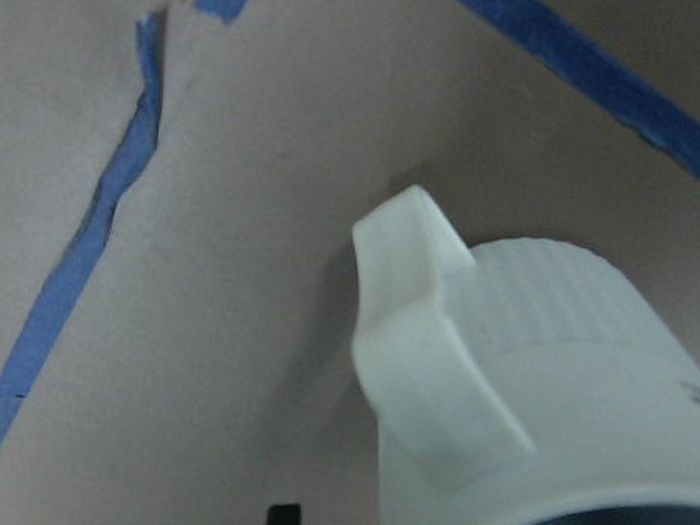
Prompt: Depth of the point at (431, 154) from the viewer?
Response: 178mm.

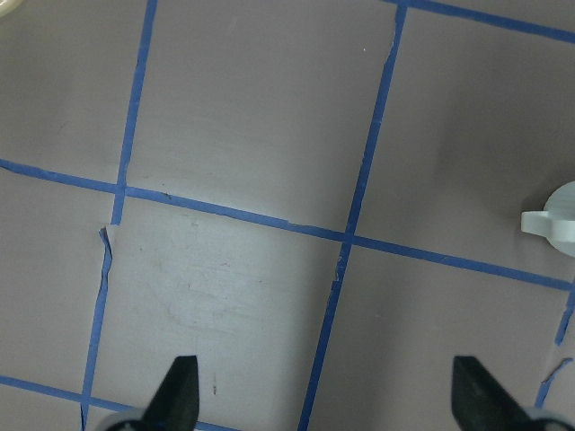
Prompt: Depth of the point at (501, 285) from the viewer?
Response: 431mm.

